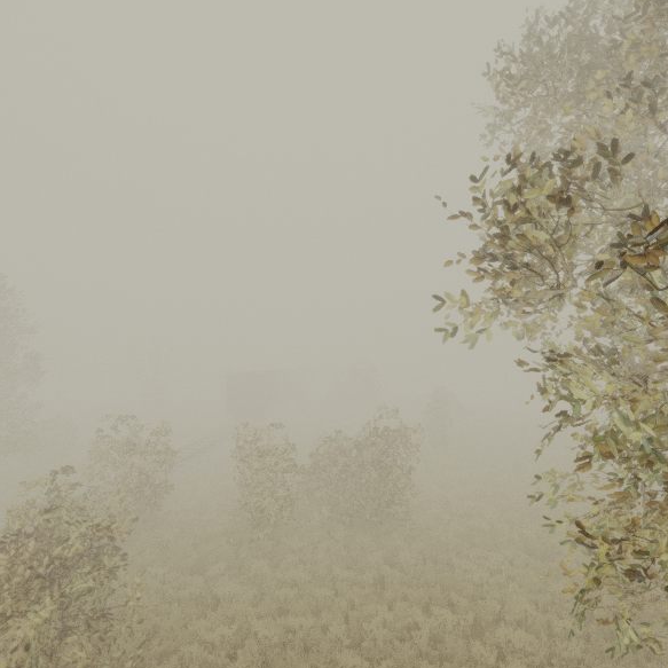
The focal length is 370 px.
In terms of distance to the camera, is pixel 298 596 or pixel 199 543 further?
pixel 199 543

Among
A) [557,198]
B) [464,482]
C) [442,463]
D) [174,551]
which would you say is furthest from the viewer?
[442,463]

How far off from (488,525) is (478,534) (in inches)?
21.8

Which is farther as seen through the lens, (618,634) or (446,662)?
(446,662)

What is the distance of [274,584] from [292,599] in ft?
3.90

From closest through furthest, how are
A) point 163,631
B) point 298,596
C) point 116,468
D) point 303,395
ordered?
point 163,631 → point 298,596 → point 116,468 → point 303,395

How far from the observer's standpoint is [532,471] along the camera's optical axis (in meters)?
20.5

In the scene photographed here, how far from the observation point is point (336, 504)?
15.1m

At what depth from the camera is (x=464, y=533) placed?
13956 mm

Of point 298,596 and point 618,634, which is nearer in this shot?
point 618,634

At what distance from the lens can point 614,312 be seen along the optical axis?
143 inches

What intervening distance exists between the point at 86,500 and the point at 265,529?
19.2 ft

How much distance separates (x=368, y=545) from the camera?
43.5ft

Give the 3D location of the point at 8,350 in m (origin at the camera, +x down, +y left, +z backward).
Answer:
(0.91, 18.80, -22.01)

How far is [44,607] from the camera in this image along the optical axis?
6520 millimetres

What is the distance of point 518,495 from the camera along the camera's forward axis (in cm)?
1737

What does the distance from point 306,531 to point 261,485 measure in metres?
2.72

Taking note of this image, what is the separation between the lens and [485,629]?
9.10 metres

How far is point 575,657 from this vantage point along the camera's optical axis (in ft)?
25.6
